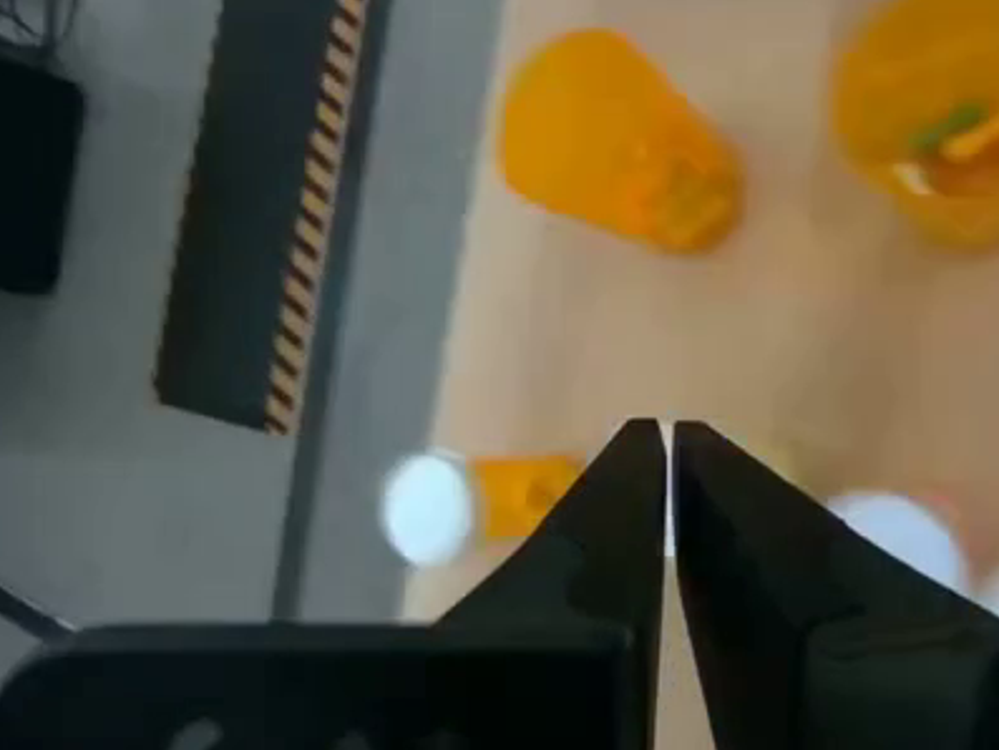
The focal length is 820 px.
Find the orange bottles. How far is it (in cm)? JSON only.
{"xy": [620, 139], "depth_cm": 18.8}
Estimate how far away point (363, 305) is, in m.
1.609
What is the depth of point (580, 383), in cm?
24.8
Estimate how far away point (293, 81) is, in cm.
178.3
